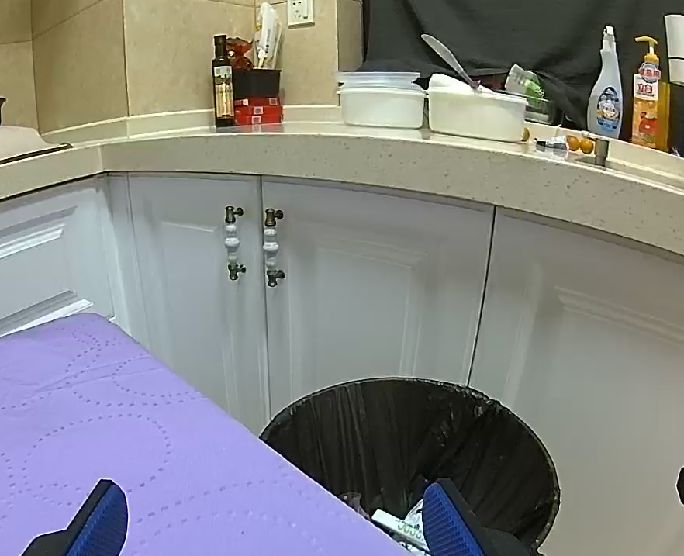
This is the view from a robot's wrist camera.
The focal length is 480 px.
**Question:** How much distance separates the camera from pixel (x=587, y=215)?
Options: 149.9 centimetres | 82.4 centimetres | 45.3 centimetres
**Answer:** 45.3 centimetres

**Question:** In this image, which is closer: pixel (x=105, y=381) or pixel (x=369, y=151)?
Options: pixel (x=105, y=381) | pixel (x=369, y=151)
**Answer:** pixel (x=105, y=381)

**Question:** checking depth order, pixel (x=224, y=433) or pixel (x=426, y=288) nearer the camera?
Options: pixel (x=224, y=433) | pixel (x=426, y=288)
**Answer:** pixel (x=224, y=433)

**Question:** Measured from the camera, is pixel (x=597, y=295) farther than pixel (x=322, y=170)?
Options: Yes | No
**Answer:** No

